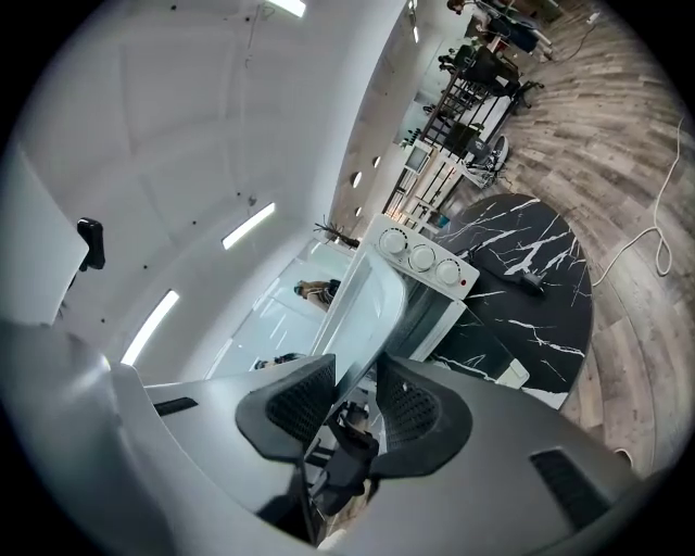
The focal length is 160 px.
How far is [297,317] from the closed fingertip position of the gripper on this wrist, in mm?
3208

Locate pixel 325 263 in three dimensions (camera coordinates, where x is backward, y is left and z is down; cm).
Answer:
(-390.4, 71.6, -37.5)

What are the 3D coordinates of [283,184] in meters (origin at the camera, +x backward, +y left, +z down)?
(-3.352, 1.657, -2.216)

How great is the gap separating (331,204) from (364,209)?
5.673 feet

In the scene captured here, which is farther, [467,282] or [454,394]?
[467,282]

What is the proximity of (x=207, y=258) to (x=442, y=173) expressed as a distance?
15.243 ft

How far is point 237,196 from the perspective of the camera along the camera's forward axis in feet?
8.567

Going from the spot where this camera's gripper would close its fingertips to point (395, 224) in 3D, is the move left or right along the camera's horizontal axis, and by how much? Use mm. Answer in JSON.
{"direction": "right", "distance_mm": 80}

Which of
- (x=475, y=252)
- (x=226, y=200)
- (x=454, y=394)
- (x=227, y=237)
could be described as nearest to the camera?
(x=454, y=394)

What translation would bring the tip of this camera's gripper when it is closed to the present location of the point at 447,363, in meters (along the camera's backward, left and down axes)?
(-0.183, -0.197, 0.120)

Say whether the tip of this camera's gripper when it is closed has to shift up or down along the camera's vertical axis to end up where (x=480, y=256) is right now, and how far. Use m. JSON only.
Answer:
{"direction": "up", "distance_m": 0.107}

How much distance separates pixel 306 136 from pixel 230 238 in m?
2.371

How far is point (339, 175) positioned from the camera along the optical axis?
10.094 ft

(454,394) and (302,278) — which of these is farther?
(302,278)

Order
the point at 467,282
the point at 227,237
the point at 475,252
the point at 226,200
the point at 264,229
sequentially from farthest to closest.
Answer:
1. the point at 264,229
2. the point at 226,200
3. the point at 227,237
4. the point at 475,252
5. the point at 467,282

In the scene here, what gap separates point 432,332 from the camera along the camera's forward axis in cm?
34.7

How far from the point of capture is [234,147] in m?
1.913

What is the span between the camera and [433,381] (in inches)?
2.63

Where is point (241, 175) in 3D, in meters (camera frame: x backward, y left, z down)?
(-2.409, 2.114, -1.934)

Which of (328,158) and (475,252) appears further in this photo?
(328,158)

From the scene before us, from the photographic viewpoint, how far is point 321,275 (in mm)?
3710

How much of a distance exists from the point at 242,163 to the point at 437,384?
3695 millimetres

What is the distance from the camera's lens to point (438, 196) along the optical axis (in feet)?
9.282

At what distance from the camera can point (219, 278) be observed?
272.7 cm

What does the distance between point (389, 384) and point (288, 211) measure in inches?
178.14

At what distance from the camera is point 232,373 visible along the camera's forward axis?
2161 mm

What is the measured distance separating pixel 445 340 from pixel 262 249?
4.009 metres
